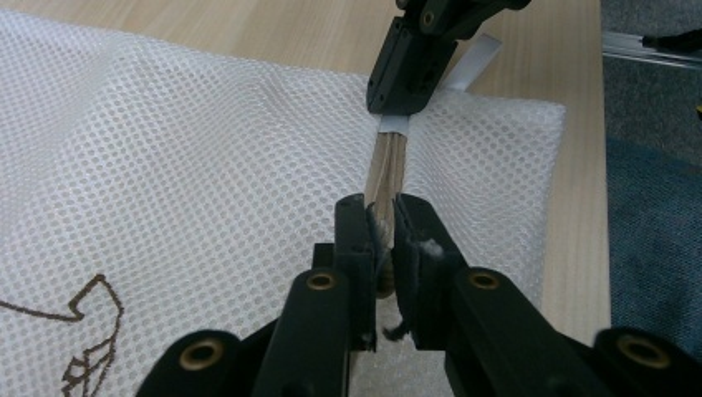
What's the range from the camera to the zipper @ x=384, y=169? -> 6.2 in
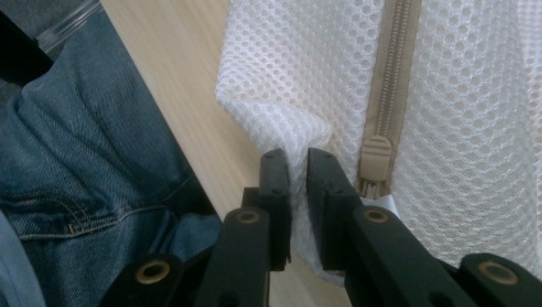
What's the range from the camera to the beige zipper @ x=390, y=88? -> 4.4 in
